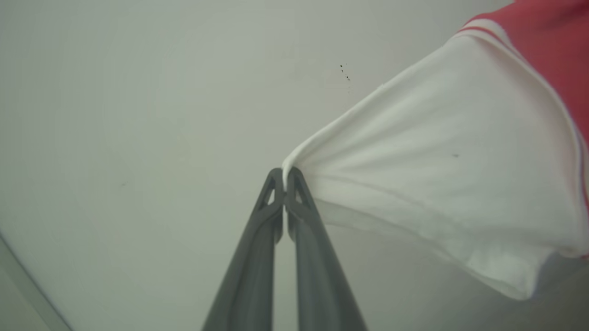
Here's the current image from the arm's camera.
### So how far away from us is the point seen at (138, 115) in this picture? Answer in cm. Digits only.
44.3

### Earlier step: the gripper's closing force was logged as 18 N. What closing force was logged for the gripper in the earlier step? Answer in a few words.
18 N

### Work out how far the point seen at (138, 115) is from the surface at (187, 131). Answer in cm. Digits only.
10.8

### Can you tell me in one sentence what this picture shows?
A dark gripper is pinching the corner of a white and red piece of fabric in front of a plain pale surface.

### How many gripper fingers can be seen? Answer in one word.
Two

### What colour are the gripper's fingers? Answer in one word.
Grey

